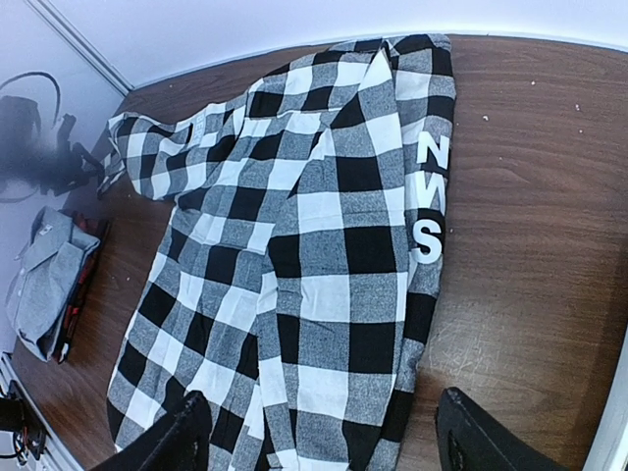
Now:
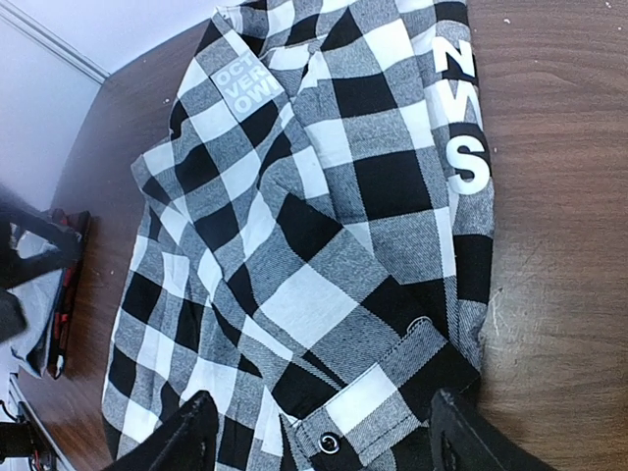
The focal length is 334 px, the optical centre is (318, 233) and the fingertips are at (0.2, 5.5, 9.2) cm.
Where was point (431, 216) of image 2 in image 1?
[394, 277]
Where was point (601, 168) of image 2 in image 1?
[533, 252]
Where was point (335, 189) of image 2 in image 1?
[328, 247]
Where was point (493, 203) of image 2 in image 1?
[440, 272]
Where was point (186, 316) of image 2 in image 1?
[196, 325]
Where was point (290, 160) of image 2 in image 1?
[296, 219]
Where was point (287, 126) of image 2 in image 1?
[296, 189]
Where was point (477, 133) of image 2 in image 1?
[438, 218]
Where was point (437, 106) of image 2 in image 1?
[412, 192]
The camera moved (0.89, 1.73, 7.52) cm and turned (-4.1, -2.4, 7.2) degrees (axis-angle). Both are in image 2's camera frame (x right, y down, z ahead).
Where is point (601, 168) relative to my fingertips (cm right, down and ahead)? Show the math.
Same point in image 1: (533, 252)
Lens distortion: too large to triangulate
Estimated depth ~ 15.4 cm
Right of the camera ~ 17.9 cm
Down from the camera ~ -4.1 cm
From the fingertips = (right, down, depth) - fingertips = (17.9, -4.1, 15.4) - (0.2, 5.5, 9.2) = (17.7, -9.6, 6.2) cm
If I closed now, would that point be between the fingertips? no
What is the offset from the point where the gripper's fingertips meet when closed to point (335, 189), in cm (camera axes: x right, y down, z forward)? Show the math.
Same point in image 1: (328, 247)
Lens distortion: small
Corrected for the turn = (328, 247) rotated by (4.1, 2.4, -7.2) degrees = (342, 221)
Disparity in y = 221 - 189 = 32 px
Pixels from centre = 221 - 233 = -12 px
Depth = (focal length * move down - pixels from centre * move ahead) / disparity = (334 * 1.73 - (-12) * 7.52) / 32 = (577.82 - (-90.24)) / 32 = 668.06 / 32 = 20.9 cm
Right of the camera = (x - centre x) * depth / focal length = (335 - 318) * 20.9 / 334 = 1.1 cm
Down from the camera = (y - centre y) * depth / focal length = (189 - 233) * 20.9 / 334 = -2.8 cm
From the fingertips = (right, down, depth) - fingertips = (1.1, -2.8, 20.9) - (0.2, 5.5, 9.2) = (0.9, -8.3, 11.7) cm
If I closed now, would that point be between the fingertips? no
